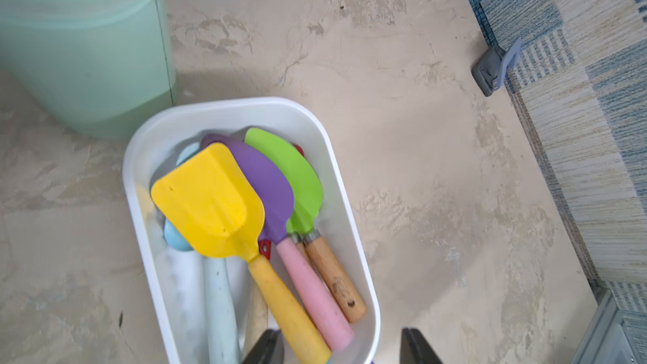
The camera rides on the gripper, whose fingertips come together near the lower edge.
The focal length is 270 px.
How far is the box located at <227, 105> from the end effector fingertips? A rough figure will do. approximately 197 mm
